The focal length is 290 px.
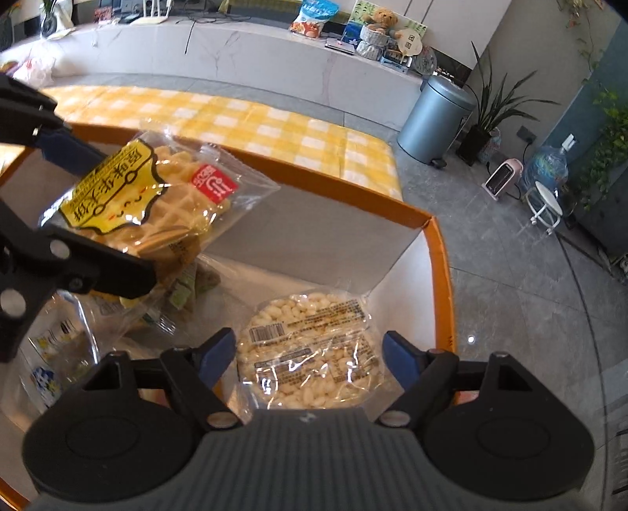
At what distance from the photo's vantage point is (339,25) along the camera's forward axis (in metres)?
1.135

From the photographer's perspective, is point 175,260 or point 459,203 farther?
point 459,203

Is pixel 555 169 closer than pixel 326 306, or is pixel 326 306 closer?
pixel 326 306

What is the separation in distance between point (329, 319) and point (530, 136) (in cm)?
208.4

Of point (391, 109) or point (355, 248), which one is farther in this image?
point (391, 109)

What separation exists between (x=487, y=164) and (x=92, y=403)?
6.502 feet

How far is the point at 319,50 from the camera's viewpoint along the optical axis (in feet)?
3.517

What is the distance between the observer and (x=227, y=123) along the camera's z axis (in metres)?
0.360

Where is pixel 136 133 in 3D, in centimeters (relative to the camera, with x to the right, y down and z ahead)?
(-10.6, -8.0, 14.3)

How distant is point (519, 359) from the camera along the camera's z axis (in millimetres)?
799

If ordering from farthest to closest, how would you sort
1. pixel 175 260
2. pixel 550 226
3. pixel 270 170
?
pixel 550 226, pixel 270 170, pixel 175 260

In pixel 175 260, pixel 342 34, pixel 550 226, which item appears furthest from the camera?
pixel 550 226

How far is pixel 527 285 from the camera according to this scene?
1016 mm

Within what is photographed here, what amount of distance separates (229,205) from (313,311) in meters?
0.072

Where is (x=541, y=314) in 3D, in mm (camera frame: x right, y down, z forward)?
(972, 202, 950)

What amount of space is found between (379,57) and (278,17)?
22.90 inches

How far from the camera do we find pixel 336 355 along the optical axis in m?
0.144

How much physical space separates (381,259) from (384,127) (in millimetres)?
1393

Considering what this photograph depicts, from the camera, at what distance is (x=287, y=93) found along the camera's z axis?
1.270 m

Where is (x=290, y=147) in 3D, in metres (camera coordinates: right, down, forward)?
(-0.027, -0.154, 0.362)

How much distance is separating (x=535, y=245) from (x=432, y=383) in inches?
64.27

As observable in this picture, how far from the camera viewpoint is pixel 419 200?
3.595 feet

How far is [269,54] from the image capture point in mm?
1102
